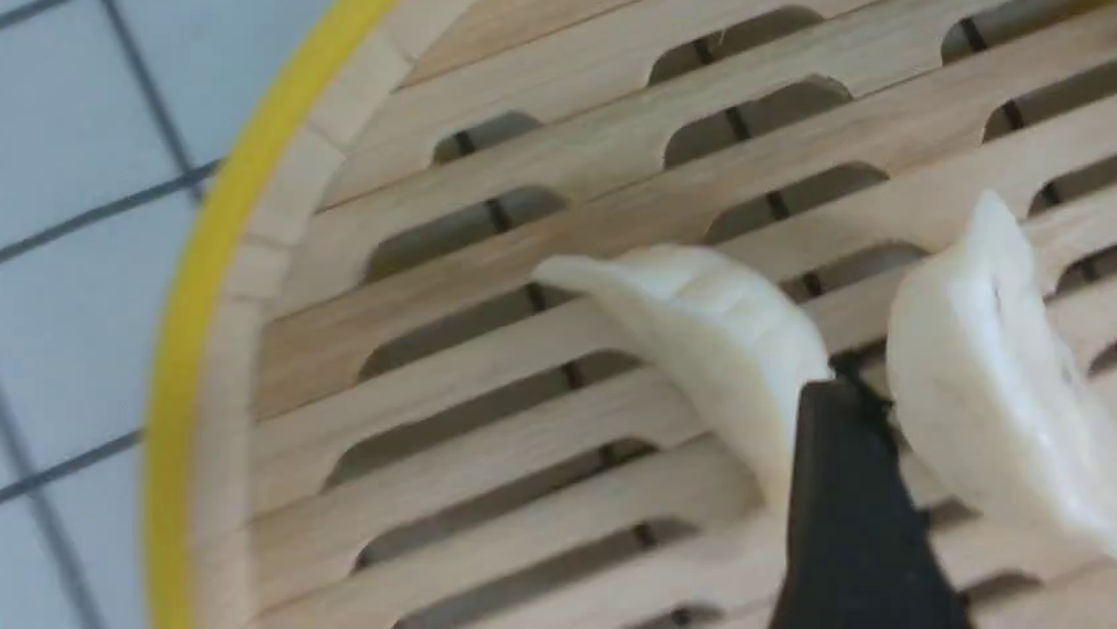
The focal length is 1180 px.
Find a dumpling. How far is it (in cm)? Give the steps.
Pixel: (715, 326)
Edges: (672, 381), (770, 282)
Size in pixels = √((770 − 672)² + (381 − 282)²) = 139 px
Real size ≈ 2.2 cm
Distance from the camera = focal length × real size ÷ size in pixels = 1180 × 2.2 ÷ 139 = 18.7 cm
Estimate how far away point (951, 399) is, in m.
0.176
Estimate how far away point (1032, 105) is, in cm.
19.8
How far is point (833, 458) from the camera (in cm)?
9.9
